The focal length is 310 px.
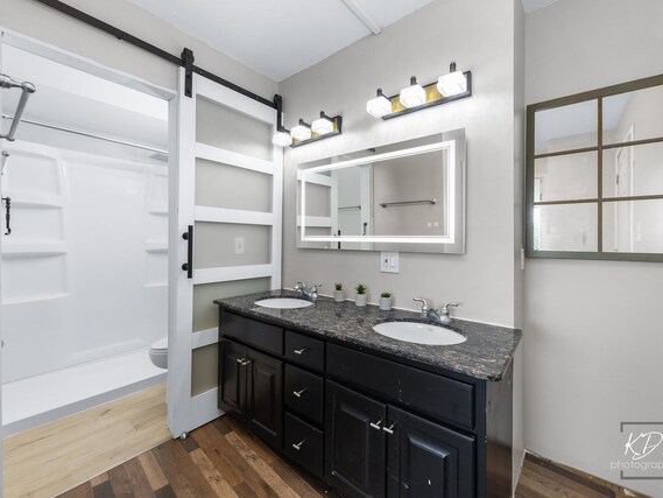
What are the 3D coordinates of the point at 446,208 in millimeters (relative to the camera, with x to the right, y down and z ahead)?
(606, -213, 1604)

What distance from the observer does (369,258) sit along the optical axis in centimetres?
194

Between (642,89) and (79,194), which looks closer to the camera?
(642,89)

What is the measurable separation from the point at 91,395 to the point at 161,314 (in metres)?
1.15

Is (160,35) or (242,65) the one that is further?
(242,65)

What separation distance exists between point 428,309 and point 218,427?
1556 millimetres

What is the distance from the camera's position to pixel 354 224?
201 cm

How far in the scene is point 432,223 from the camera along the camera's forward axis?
1.66m

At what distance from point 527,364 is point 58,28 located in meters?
2.89

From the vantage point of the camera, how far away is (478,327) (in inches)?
56.6

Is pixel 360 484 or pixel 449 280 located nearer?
pixel 360 484

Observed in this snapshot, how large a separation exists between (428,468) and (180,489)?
1.23m

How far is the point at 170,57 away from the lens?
74.1 inches

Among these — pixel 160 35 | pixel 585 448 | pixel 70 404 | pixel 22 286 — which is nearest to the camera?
pixel 585 448

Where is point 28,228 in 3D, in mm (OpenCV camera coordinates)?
(-2476, -173, 2708)

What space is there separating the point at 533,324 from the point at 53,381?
11.5 ft

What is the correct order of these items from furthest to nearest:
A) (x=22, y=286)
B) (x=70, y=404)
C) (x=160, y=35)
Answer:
(x=22, y=286), (x=70, y=404), (x=160, y=35)

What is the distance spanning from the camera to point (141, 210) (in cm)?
329

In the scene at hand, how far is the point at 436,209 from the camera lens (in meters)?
1.65

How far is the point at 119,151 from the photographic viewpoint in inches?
123

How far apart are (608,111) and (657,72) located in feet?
0.69

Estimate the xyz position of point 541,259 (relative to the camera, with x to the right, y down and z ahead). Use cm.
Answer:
(115, 6, 165)

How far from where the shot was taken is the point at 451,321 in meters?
1.54
